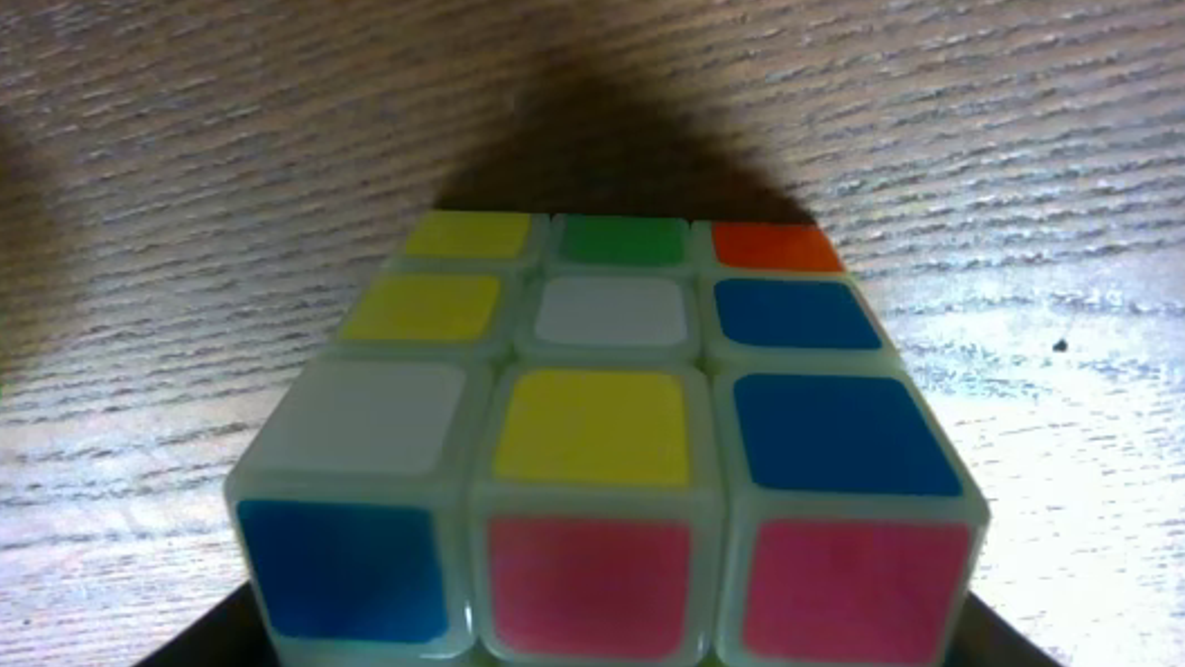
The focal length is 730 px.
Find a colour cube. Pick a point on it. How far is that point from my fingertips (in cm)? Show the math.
Where the fingertips would meet: at (577, 541), depth ~ 9.5 cm
Colour cube: at (602, 466), depth ~ 5.8 cm
Ahead = object depth - fingertip depth = 5.8 - 9.5 = -3.7 cm
Right of the fingertips ~ 0.2 cm
Down from the fingertips ~ -2.0 cm
Straight-line distance = sqrt(ahead**2 + right**2 + down**2) = sqrt((-3.7)**2 + 0.2**2 + (-2.0)**2) = 4.2 cm
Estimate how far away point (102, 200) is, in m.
0.109
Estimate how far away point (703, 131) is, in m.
0.098
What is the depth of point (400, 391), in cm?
6.6
